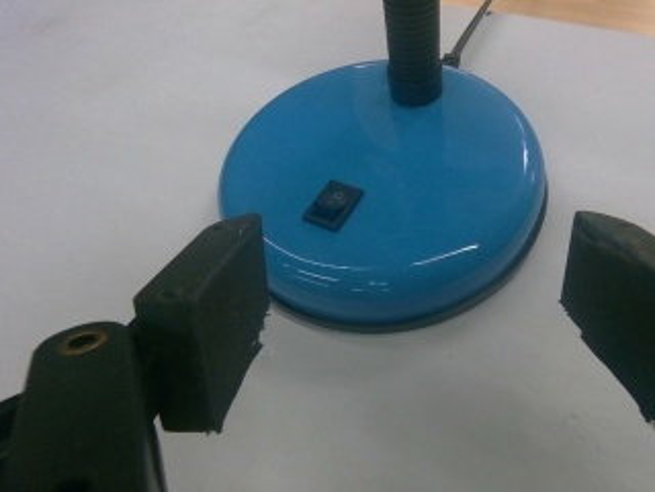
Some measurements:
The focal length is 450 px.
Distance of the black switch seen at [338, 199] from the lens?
168mm
